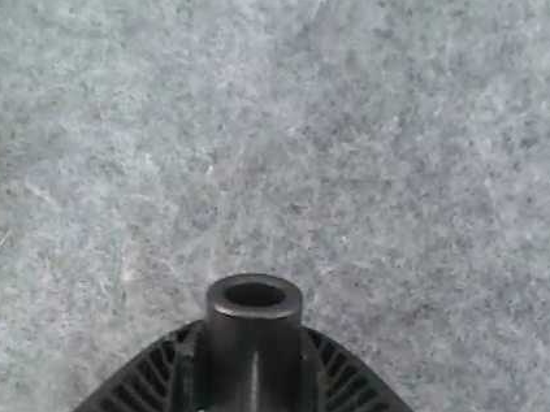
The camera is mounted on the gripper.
Distance of point [436, 108] relative to point [108, 0] (mm)? Tell me briefly. Looks like 97 millimeters.
Taking depth into account, what's the distance between point [180, 103] and point [100, 325] (mm)? Tell me briefly. approx 66 millimeters
Could you check if point [100, 325] is closer to the camera than 300 millimeters? (Y/N) Y.
How far off is point [180, 103] from whoever took this picture (mm)? Tell me briefly. Roughly 167 millimeters.
From where this photo was taken, how far away is point [29, 320] (mm)? Answer in a sentence. It's 166 millimeters away.
